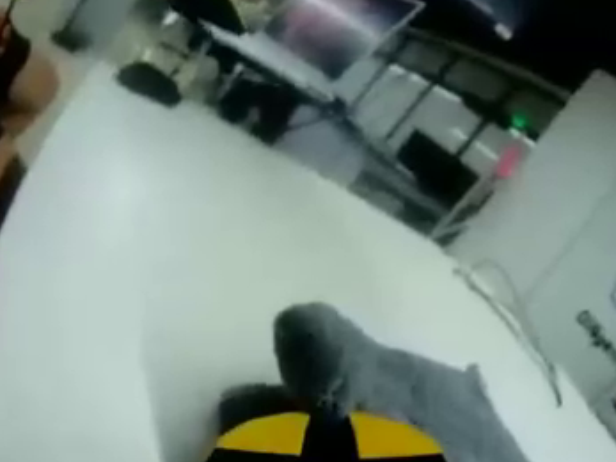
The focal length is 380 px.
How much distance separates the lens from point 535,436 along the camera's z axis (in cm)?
36.5

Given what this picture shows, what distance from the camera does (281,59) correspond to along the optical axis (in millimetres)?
630

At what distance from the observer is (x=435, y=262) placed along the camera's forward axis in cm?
78.2

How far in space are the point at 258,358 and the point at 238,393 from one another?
34 millimetres

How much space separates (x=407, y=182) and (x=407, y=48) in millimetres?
3156

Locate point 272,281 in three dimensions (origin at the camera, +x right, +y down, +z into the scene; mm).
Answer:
(-28, 39, 292)

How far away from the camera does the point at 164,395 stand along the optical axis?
0.485 feet

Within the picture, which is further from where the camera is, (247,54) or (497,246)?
(497,246)

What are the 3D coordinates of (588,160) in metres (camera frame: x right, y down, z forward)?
(2.069, -0.539, 2.201)

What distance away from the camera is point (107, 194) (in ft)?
0.779

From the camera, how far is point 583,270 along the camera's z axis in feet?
7.104

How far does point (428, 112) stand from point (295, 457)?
15.029ft

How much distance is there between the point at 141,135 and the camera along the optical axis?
350mm

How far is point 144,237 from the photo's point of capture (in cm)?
23.0

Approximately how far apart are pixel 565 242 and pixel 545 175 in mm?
543

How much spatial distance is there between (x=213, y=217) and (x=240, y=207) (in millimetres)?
58

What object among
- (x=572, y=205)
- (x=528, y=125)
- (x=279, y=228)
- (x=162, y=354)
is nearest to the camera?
(x=162, y=354)

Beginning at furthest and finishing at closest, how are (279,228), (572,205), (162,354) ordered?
(572,205) > (279,228) > (162,354)

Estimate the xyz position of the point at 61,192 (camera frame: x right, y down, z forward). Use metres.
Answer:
(-0.158, -0.026, 0.204)

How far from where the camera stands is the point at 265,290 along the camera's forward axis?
27.5cm

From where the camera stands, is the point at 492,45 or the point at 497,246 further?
the point at 492,45

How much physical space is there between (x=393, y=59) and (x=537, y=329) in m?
4.041

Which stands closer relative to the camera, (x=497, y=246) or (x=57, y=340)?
(x=57, y=340)
